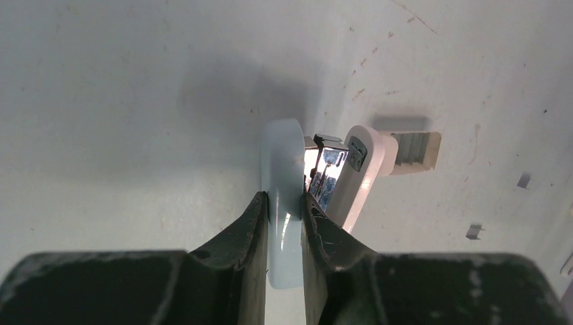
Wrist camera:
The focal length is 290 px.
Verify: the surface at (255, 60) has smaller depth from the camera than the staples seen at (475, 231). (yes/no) yes
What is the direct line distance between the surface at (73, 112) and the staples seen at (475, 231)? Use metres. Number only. 0.388
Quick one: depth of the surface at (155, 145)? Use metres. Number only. 0.141
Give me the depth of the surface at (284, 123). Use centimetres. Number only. 13.5
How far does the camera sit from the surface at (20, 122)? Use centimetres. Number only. 11.5
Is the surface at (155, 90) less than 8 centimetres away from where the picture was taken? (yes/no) no
